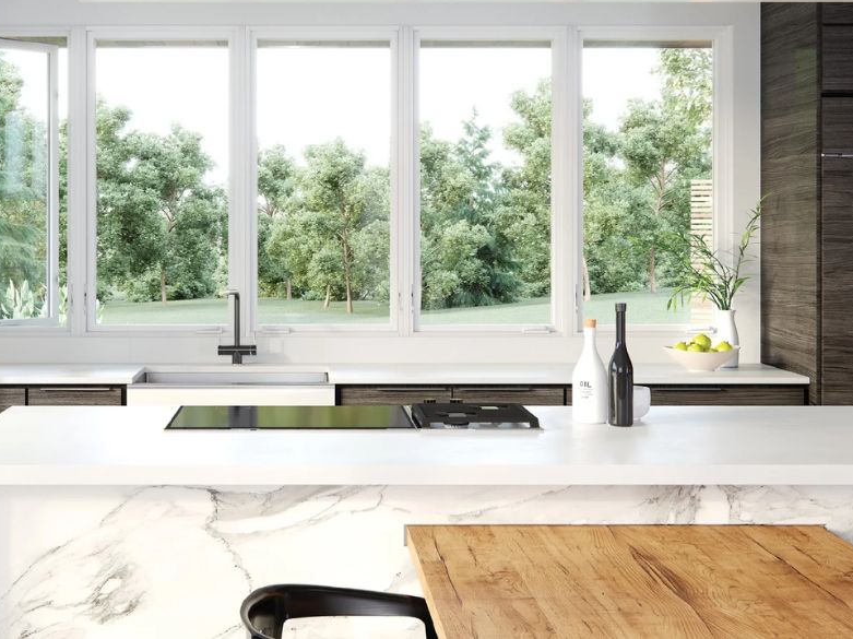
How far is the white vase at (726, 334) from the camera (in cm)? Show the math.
Edge pixels: (723, 310), (731, 369)
Actual size ≈ 26.0 cm
Size in the image = √((731 − 723)² + (369 − 310)²) = 60 px
Focal length ≈ 1020 px
Depth = focal length × actual size ÷ size in the image = 1020 × 26.0 ÷ 60 = 442.0 cm
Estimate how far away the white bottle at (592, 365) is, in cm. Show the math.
Edge pixels: (590, 319), (590, 424)
Actual size ≈ 27.6 cm
Size in the image = 424 − 319 = 105 px
Depth = focal length × actual size ÷ size in the image = 1020 × 27.6 ÷ 105 = 268.1 cm
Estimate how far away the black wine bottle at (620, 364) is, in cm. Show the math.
Edge pixels: (621, 302), (620, 426)
Actual size ≈ 32.1 cm
Size in the image = √((621 − 620)² + (426 − 302)²) = 124 px
Depth = focal length × actual size ÷ size in the image = 1020 × 32.1 ÷ 124 = 264.0 cm
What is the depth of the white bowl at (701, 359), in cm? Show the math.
Edge pixels: (664, 350), (737, 352)
Actual size ≈ 30.6 cm
Size in the image = √((737 − 664)² + (352 − 350)²) = 73 px
Depth = focal length × actual size ÷ size in the image = 1020 × 30.6 ÷ 73 = 427.6 cm
